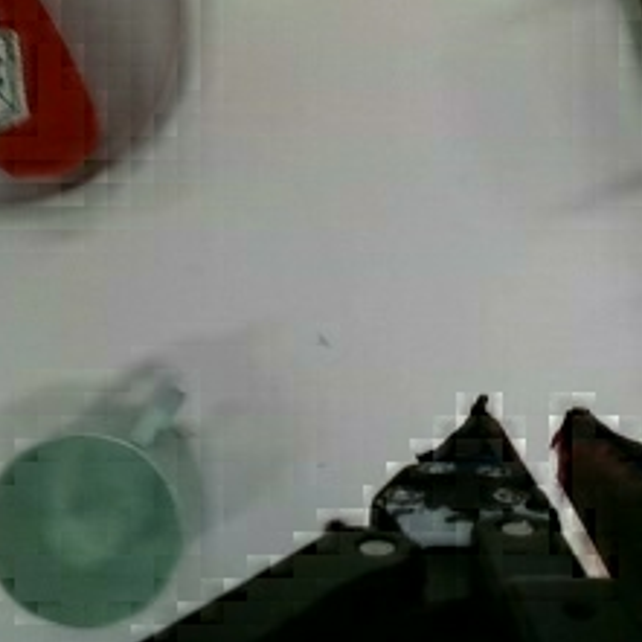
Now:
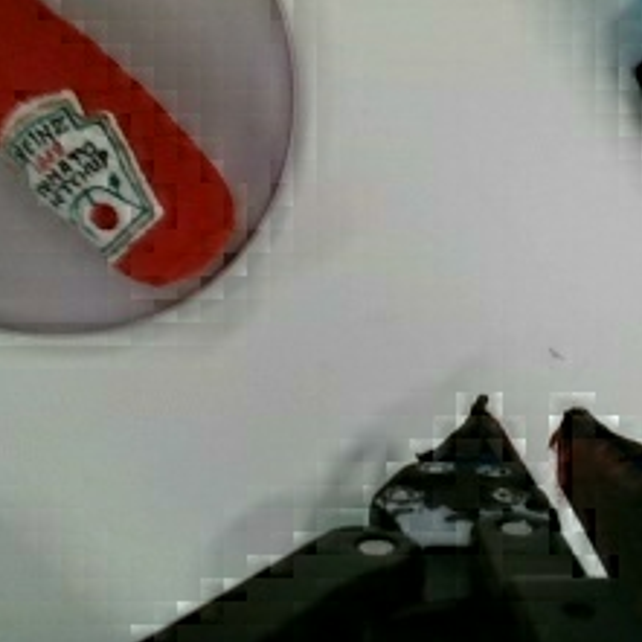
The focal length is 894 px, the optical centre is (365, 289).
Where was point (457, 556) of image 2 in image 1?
on the gripper
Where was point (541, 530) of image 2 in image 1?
on the gripper
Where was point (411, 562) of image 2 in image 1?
on the gripper
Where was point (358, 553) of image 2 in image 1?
on the gripper
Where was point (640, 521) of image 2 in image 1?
on the gripper
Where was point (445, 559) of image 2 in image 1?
on the gripper
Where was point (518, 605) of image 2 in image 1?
on the gripper
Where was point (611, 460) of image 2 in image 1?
on the gripper
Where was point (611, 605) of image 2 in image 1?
on the gripper
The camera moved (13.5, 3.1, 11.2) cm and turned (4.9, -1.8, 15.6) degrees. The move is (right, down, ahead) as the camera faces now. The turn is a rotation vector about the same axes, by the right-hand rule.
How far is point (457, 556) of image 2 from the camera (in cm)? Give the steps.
Match in image 1: it moves with the camera, so can't triangulate
Depth by eye ≈ 10.9 cm
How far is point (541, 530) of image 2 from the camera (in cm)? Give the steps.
Match in image 1: it moves with the camera, so can't triangulate
Depth by eye ≈ 11.4 cm
